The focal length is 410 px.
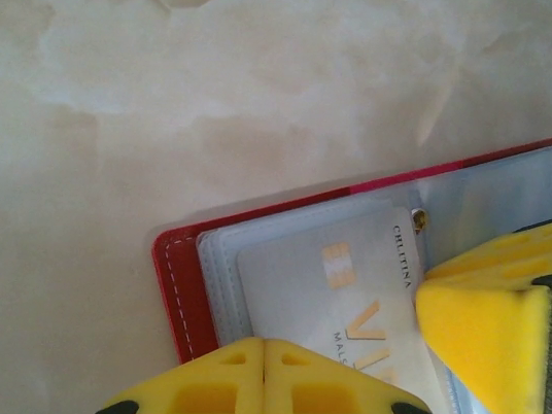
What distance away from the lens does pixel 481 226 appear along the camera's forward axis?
5.33 inches

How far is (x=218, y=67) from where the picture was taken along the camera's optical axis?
10.7 cm

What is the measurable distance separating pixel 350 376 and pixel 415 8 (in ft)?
0.393

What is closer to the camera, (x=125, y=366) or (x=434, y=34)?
(x=125, y=366)

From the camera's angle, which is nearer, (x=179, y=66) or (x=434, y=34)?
(x=179, y=66)

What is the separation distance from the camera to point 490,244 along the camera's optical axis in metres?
0.125

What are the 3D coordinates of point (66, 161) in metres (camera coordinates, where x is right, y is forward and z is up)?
(-0.048, 0.090, 0.010)

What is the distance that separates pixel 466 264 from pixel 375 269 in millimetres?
28

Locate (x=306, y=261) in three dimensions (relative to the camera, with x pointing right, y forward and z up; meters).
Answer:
(0.008, 0.101, -0.014)

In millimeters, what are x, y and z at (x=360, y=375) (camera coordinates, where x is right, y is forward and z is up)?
(15, 73, -31)

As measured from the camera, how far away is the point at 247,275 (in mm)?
96

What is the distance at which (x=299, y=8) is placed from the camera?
0.118 m

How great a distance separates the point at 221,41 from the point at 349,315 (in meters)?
0.079

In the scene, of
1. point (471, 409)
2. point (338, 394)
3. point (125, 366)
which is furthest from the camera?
point (471, 409)

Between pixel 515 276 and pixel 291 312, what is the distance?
5.4cm

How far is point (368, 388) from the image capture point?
6.8 centimetres

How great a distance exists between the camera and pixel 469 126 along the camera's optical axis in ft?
0.471

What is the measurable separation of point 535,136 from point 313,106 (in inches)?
3.83

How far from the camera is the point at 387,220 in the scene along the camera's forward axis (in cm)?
11.3

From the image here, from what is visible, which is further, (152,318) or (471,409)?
(471,409)

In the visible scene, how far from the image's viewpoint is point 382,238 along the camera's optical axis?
0.366ft

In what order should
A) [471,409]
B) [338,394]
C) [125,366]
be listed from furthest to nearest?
[471,409] → [125,366] → [338,394]

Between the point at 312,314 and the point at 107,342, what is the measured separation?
0.049m
